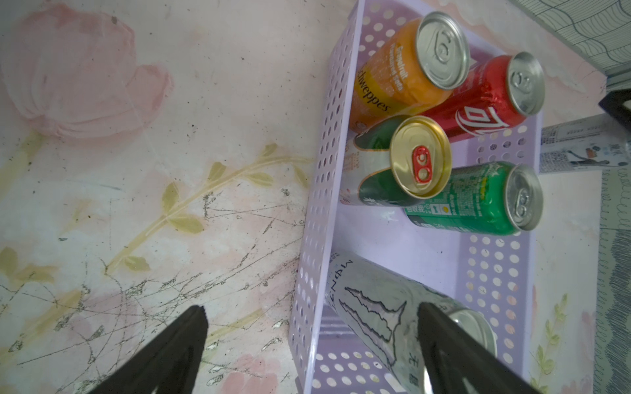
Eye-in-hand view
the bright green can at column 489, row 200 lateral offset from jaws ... 153 millimeters right.
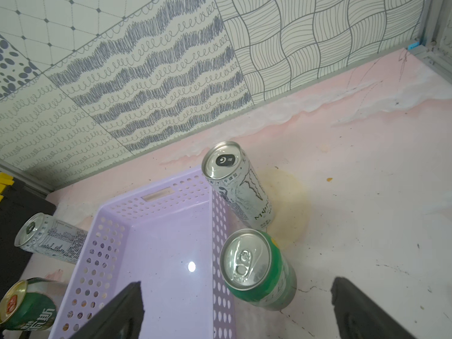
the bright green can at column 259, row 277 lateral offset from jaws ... 21 millimeters right.
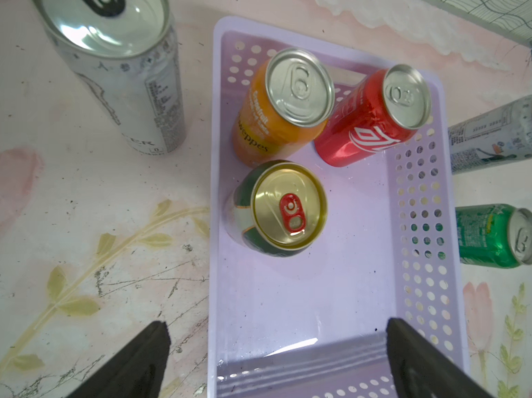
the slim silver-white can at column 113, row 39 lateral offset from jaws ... 73 millimeters left.
